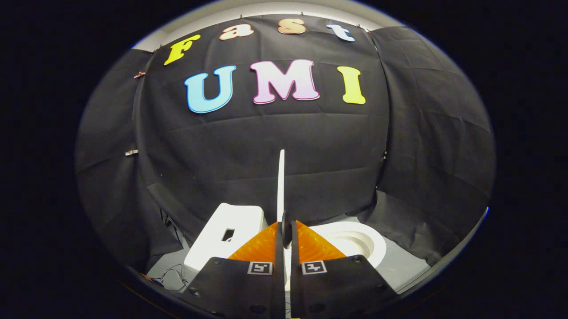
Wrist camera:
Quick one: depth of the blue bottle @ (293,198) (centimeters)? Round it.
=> not visible
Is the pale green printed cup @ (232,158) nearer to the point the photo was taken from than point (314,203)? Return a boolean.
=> pale green printed cup not visible
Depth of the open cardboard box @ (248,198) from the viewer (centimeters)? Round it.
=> not in frame
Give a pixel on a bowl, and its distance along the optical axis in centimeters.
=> (355,242), 56 centimetres
